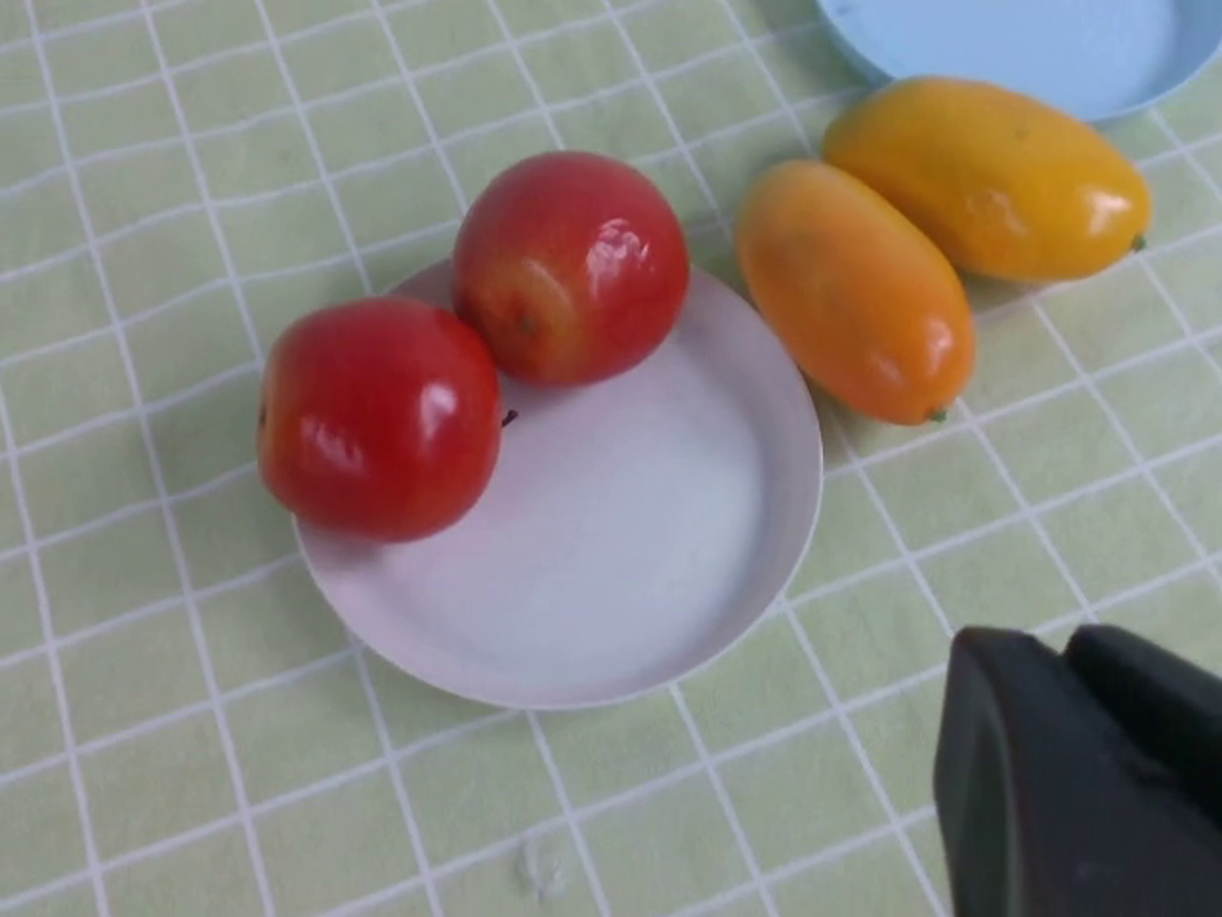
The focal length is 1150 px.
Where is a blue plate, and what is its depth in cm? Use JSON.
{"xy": [1100, 58], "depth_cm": 50.7}
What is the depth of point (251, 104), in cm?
51.4
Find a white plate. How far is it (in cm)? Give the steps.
Position in the image: (638, 526)
Edge pixels: (395, 663), (806, 389)
Apparent size = √((806 − 395)² + (663 − 389)²) = 494 px
Actual size ≈ 17.5 cm
Depth = focal length × actual size / apparent size = 1150 × 17.5 / 494 = 40.7 cm
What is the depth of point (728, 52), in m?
0.519
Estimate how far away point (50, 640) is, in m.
0.405
